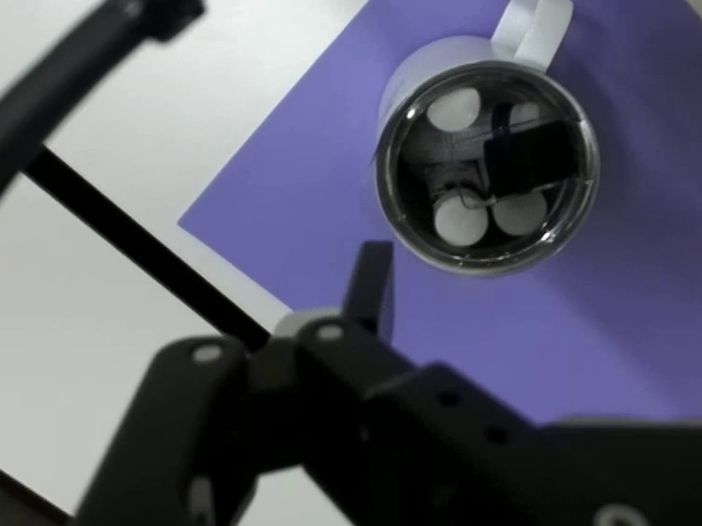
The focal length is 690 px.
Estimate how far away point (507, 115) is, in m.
0.257
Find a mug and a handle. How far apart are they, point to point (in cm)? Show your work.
Mug: pixel (463, 67), depth: about 24.9 cm
Handle: pixel (535, 22), depth: about 25.9 cm
Difference in the image plane: about 3.3 cm
Depth difference = 25.9 - 24.9 = 1.0 cm
Distance = sqrt(difference in the image plane^2 + depth difference^2) = sqrt(3.3^2 + 1.0^2) = 3.4 cm
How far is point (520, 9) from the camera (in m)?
0.299
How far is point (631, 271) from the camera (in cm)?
38.7
